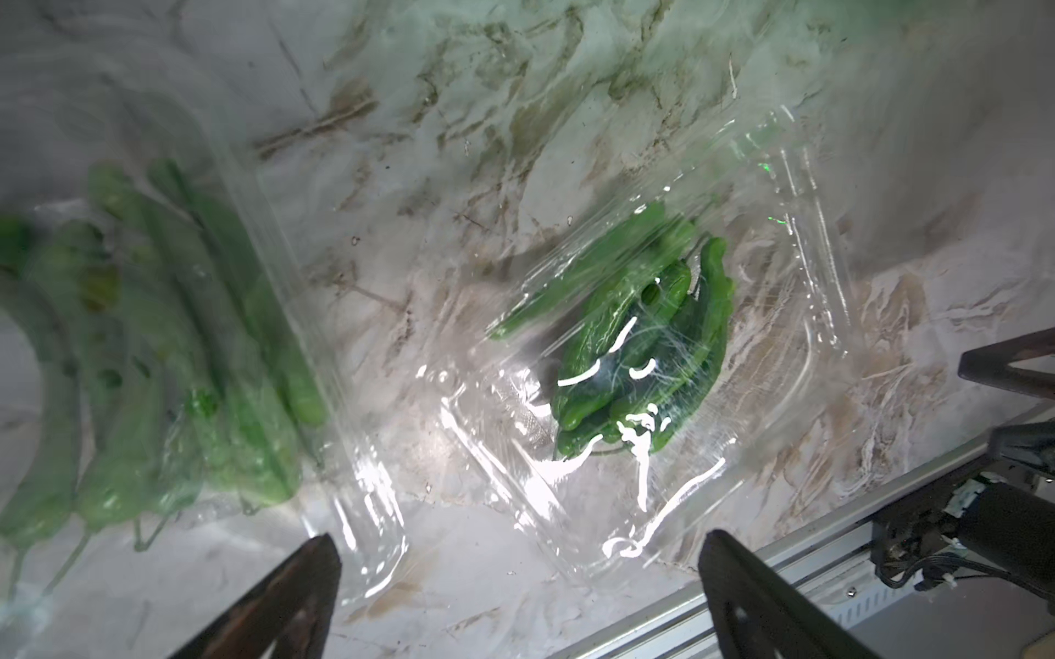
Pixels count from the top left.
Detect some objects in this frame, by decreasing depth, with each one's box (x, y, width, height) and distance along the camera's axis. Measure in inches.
green chili pepper: [650, 325, 78, 128]; 8.3 in
green chili pepper: [556, 410, 64, 48]; 8.1 in
clear plastic container: [420, 108, 437, 470]; 7.8 in
green chili pepper: [610, 238, 125, 185]; 7.8 in
green chili pepper: [488, 202, 182, 137]; 7.7 in
green chili pepper: [559, 260, 133, 171]; 7.6 in
green chili pepper: [551, 219, 144, 210]; 7.6 in
green chili pepper: [76, 355, 88, 179]; 5.1 in

